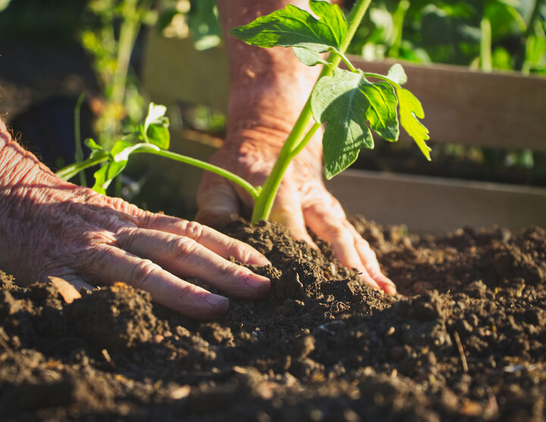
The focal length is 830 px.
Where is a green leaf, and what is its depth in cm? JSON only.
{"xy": [352, 116], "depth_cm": 44.8}
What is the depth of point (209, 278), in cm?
47.2
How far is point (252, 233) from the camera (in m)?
0.524
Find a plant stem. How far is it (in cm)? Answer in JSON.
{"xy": [160, 152], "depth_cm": 51.1}
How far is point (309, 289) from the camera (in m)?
0.469
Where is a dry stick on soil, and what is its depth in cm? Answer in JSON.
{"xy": [460, 351], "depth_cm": 41.6}
